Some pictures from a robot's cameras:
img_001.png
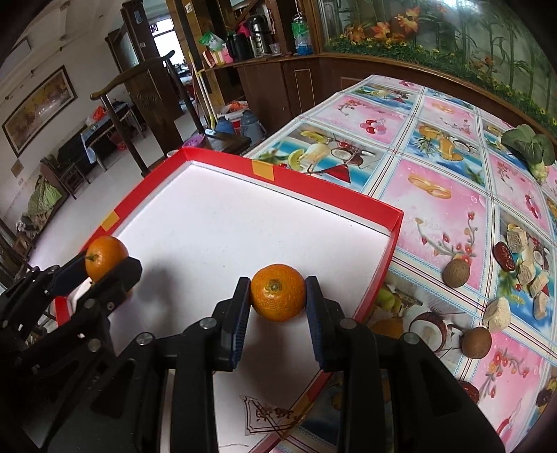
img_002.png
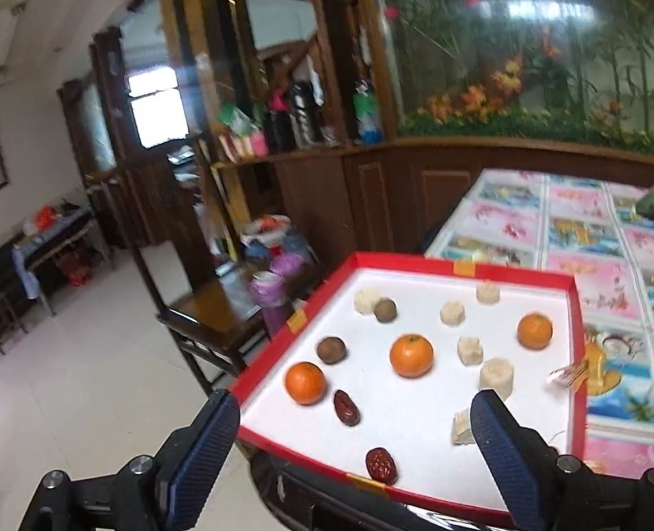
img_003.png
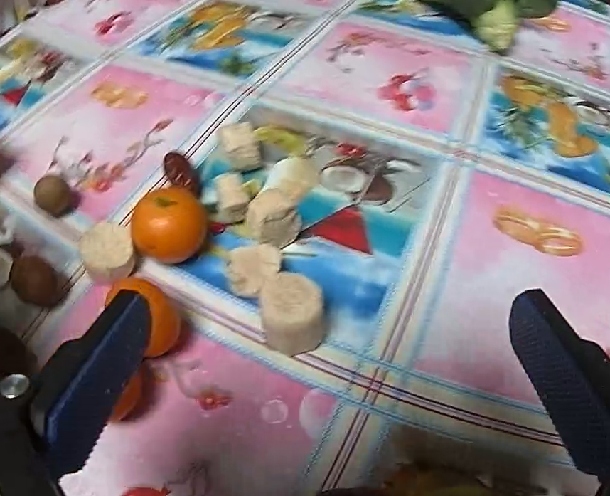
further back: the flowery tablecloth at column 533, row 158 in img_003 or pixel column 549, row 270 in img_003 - the flowery tablecloth at column 533, row 158 in img_003
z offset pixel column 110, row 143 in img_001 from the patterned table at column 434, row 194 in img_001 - 2622 mm
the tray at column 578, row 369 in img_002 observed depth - 196 mm
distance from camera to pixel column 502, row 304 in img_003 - 190 mm
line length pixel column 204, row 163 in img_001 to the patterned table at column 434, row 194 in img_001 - 270 mm
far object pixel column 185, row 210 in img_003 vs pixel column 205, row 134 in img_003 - pixel column 205, row 134 in img_003
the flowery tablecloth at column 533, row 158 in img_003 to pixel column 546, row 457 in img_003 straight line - 185 mm
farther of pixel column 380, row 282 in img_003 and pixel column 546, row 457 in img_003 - pixel column 380, row 282 in img_003
